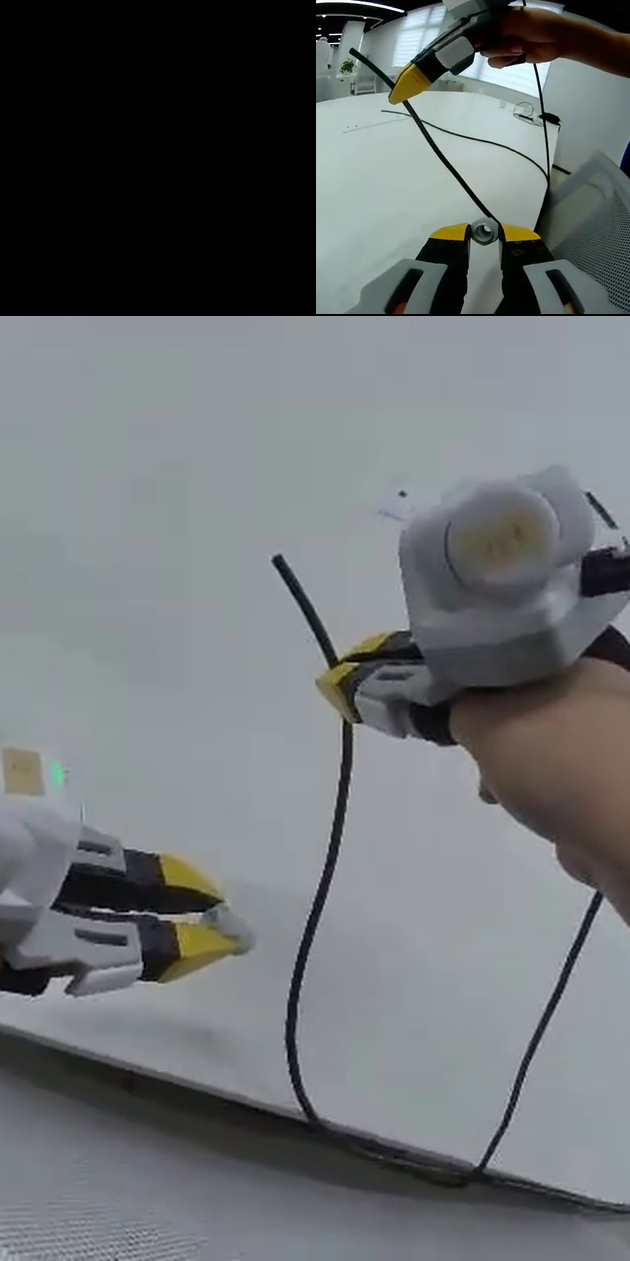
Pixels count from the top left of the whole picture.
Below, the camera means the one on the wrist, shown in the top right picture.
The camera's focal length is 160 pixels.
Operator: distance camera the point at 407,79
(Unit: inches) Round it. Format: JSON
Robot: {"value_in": 5}
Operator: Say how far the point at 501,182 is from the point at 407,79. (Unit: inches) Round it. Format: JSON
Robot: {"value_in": 12}
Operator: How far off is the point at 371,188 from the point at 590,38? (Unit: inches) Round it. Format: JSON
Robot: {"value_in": 16}
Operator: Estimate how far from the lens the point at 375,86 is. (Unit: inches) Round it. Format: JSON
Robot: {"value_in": 109}
